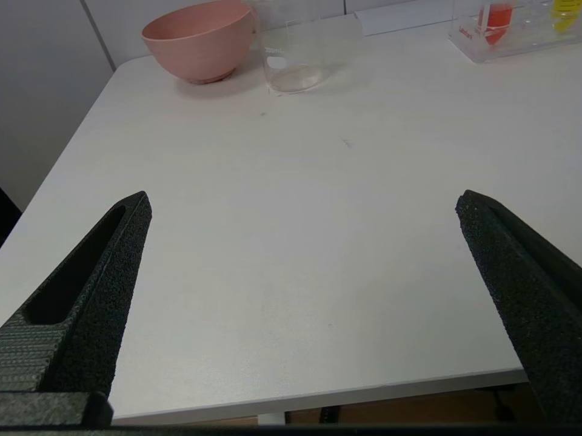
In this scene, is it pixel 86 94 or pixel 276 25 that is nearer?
pixel 276 25

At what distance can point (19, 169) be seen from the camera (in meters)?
0.846

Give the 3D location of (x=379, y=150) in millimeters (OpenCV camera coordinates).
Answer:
(78, -60, 350)

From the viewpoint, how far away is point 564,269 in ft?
0.281

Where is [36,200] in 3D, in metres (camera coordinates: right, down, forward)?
(-0.257, -0.018, 0.383)

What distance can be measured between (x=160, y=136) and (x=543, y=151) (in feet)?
1.205

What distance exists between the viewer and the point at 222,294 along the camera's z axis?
26.9cm

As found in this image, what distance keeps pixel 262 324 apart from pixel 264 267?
0.148 feet

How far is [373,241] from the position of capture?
281mm

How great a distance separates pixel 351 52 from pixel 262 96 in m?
0.133

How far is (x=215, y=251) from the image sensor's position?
0.978 feet

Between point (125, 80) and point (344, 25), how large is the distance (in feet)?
1.065

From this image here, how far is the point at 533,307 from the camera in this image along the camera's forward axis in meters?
0.086

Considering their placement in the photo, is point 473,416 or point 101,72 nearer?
point 473,416

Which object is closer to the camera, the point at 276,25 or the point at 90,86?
the point at 276,25

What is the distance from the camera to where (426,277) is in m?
0.253

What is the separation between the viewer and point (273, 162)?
0.365 m

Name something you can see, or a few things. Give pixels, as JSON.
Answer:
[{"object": "beaker", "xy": [293, 58]}]
